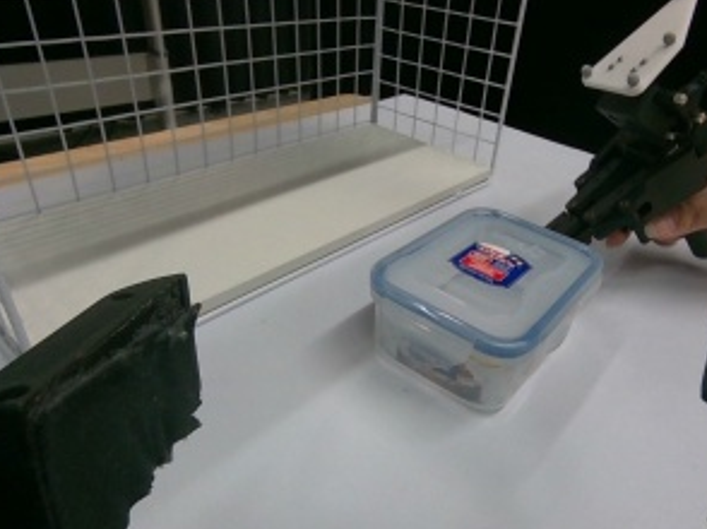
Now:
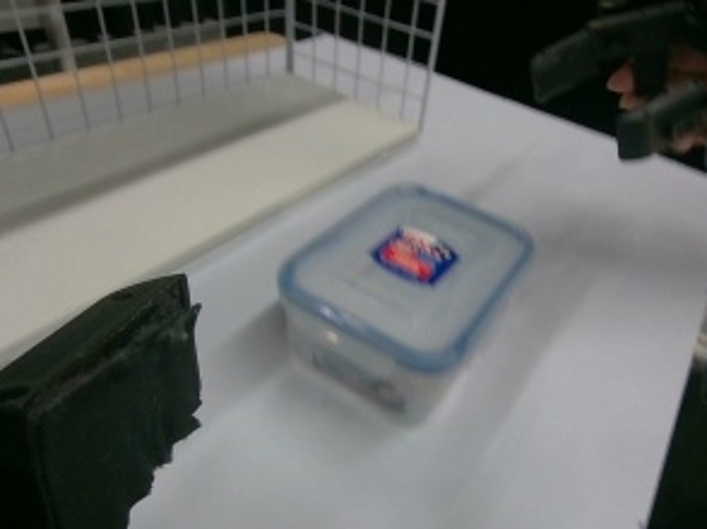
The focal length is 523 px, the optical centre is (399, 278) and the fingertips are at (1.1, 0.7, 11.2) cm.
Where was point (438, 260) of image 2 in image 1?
[512, 268]
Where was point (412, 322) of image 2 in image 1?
[489, 315]
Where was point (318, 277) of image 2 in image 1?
[405, 278]
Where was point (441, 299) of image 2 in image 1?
[515, 298]
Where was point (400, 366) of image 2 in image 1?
[477, 352]
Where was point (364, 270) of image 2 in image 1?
[445, 273]
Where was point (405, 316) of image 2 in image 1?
[482, 310]
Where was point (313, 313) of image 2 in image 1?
[402, 306]
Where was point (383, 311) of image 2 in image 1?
[463, 306]
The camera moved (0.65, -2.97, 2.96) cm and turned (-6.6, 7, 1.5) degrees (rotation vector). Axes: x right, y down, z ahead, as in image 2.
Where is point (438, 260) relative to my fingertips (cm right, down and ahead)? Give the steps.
Match in image 1: (512, 268)
Lens distortion: small
With the camera's turn undone = (512, 268) rotated by (6.6, -7, -1.5) degrees = (446, 206)
Shift in y = 206 - 260 = -54 px
Pixels from centre = 206 - 278 = -72 px
Depth = (focal length * move down - pixels from centre * move ahead) / shift = (523 * (-2.97) - (-72) * 2.96) / (-54) = (-1553.31 - (-213.12)) / (-54) = -1340.19 / (-54) = 24.8 cm
Right of the camera = (x - centre x) * depth / focal length = (438 - 399) * 24.8 / 523 = 1.8 cm
Down from the camera = (y - centre y) * depth / focal length = (260 - 278) * 24.8 / 523 = -0.9 cm
Offset = (right, down, depth) - fingertips = (1.8, -0.9, 24.8) - (1.1, 0.7, 11.2) = (0.7, -1.6, 13.6) cm
Between the fingers? no
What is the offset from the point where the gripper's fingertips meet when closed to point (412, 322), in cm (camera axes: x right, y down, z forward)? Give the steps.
Match in image 1: (489, 315)
Lens distortion: small
With the camera's turn undone = (489, 315) rotated by (6.6, -7, -1.5) degrees = (424, 253)
Shift in y = 253 - 322 = -69 px
Pixels from centre = 253 - 278 = -25 px
Depth = (focal length * move down - pixels from centre * move ahead) / shift = (523 * (-2.97) - (-25) * 2.96) / (-69) = (-1553.31 - (-74)) / (-69) = -1479.31 / (-69) = 21.4 cm
Right of the camera = (x - centre x) * depth / focal length = (412 - 399) * 21.4 / 523 = 0.5 cm
Down from the camera = (y - centre y) * depth / focal length = (322 - 278) * 21.4 / 523 = 1.8 cm
Offset = (right, down, depth) - fingertips = (0.5, 1.8, 21.4) - (1.1, 0.7, 11.2) = (-0.6, 1.1, 10.2) cm
Between the fingers? no
